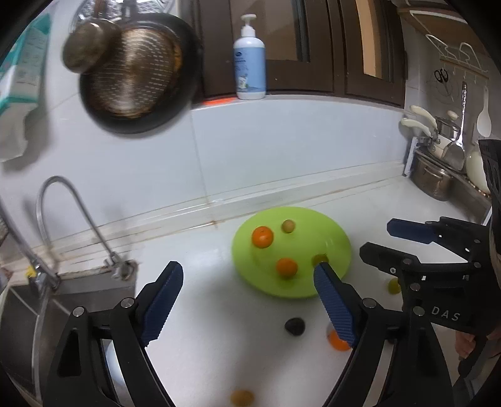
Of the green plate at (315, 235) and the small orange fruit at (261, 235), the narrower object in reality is the small orange fruit.
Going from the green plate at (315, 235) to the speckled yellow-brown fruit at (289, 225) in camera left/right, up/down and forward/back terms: 2.1 inches left, 0.8 inches up and 0.0 inches forward.
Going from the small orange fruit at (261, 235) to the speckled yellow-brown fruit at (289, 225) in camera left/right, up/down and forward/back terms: 2.2 inches right, 0.6 inches up and 1.0 inches forward.
